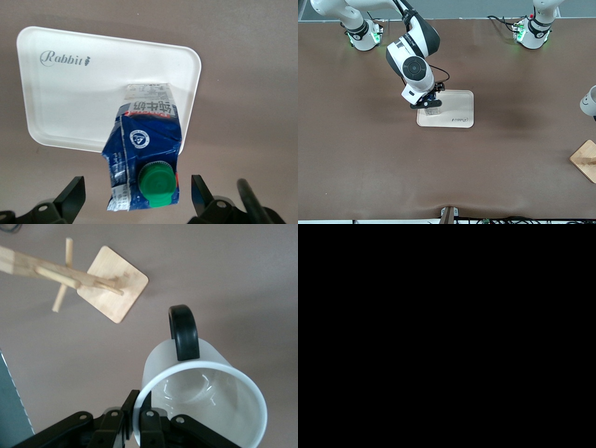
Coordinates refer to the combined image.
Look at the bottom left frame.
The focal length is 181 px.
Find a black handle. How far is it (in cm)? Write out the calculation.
Pixel: (183, 331)
Edge pixels: (180, 304), (187, 360)
Size in the image = √((187 - 180)² + (360 - 304)²) = 56 px
Physical size ≈ 4.2 cm
Depth = focal length × physical size / size in the image = 181 × 4.2 / 56 = 13.6 cm
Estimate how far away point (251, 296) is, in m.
0.477
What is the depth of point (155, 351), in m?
0.183
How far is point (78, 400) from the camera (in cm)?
61.9
